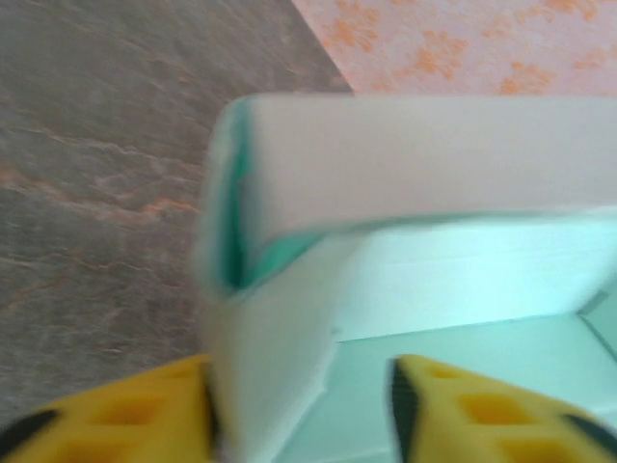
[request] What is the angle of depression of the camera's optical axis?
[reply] Roughly 39°
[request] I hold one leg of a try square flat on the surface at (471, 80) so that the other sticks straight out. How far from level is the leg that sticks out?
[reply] Roughly 1°
